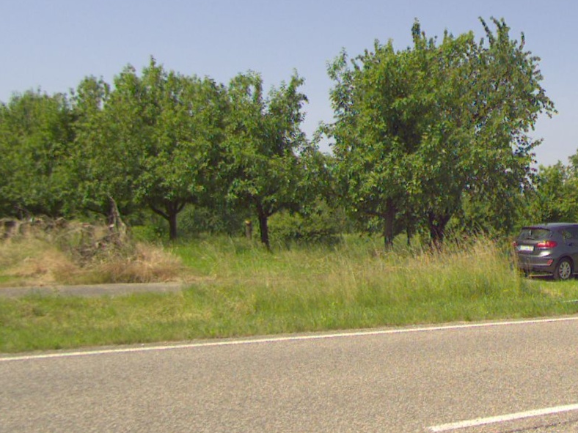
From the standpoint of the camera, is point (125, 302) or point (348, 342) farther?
point (125, 302)

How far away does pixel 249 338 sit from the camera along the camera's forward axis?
27.5ft

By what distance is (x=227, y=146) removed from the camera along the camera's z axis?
78.0 ft

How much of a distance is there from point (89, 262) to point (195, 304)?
19.0ft

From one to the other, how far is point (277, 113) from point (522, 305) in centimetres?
1534

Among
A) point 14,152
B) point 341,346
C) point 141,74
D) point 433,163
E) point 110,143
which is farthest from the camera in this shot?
point 14,152

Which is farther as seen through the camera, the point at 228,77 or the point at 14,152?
the point at 14,152

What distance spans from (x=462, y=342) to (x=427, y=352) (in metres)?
0.73

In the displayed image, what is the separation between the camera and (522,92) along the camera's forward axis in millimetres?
26451

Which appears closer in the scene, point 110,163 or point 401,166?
point 401,166

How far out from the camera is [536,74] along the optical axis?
2605cm

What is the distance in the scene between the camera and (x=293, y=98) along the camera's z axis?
26014mm

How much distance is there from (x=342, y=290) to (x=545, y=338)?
4.38 metres

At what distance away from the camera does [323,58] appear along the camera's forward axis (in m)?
22.3

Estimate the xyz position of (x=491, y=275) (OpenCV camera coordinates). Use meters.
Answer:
(3.89, 1.10, 13.44)

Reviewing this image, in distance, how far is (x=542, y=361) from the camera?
6935 millimetres

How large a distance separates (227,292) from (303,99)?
1522 centimetres

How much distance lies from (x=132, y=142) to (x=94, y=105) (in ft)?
16.7

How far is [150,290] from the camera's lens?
42.1 ft

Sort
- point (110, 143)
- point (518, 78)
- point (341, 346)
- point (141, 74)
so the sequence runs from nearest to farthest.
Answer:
point (341, 346)
point (518, 78)
point (110, 143)
point (141, 74)

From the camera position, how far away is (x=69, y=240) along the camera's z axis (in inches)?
741

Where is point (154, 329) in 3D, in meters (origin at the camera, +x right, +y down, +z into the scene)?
(-1.52, 1.26, 8.82)

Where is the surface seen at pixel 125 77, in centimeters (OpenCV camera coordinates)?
(-647, -546, 3123)
